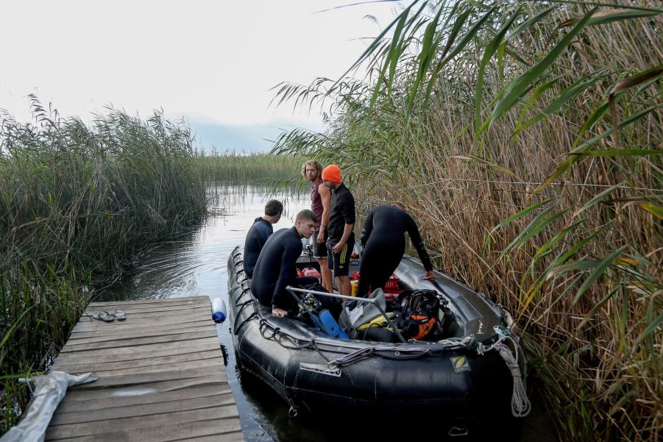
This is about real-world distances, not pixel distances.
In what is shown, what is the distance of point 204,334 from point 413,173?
288cm

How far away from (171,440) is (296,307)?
5.92 ft

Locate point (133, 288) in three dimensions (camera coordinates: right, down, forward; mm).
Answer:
(-2670, 914, 6823)

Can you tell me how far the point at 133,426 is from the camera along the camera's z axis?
2.75 meters

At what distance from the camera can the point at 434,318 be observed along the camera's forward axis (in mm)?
3840

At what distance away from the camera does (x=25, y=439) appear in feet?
8.09

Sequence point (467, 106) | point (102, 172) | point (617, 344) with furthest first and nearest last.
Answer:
1. point (102, 172)
2. point (467, 106)
3. point (617, 344)

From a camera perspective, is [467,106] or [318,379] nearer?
[318,379]

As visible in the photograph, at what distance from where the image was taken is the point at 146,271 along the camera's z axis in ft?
24.8

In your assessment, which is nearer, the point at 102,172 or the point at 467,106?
the point at 467,106

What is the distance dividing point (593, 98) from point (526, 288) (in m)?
1.68

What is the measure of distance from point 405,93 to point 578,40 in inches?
116

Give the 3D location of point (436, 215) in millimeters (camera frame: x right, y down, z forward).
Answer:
(1098, -54, 5327)

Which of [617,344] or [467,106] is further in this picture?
[467,106]

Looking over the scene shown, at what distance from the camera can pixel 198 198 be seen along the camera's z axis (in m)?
11.6

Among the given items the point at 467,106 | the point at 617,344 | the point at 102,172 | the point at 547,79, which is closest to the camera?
the point at 617,344

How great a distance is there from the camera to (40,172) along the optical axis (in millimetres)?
5818

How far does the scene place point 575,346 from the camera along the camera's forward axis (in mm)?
3545

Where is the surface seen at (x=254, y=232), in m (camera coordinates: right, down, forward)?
(-0.77, 0.12, 5.07)

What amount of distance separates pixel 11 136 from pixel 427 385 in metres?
5.26

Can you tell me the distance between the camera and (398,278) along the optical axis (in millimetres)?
5382

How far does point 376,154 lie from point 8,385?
484 cm

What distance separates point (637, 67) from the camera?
247cm
